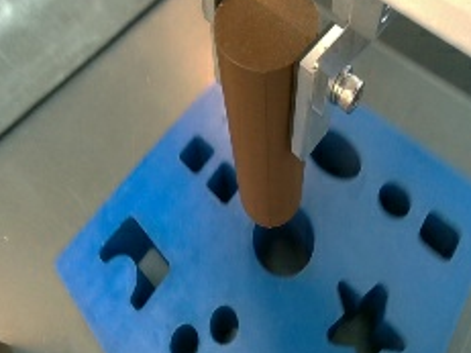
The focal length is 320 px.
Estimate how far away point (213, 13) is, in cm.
13.0
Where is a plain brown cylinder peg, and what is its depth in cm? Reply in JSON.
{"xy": [264, 29], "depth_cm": 11.9}
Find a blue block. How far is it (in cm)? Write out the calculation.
Location: (333, 323)
Endpoints: (104, 206), (447, 342)
Apparent size = sqrt((447 - 104)**2 + (342 - 206)**2) = 369 px
Real size ~ 24.5 cm
Distance = focal length * real size / apparent size = 320 * 24.5 / 369 = 21.2 cm
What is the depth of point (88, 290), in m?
0.220
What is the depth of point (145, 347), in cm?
20.1
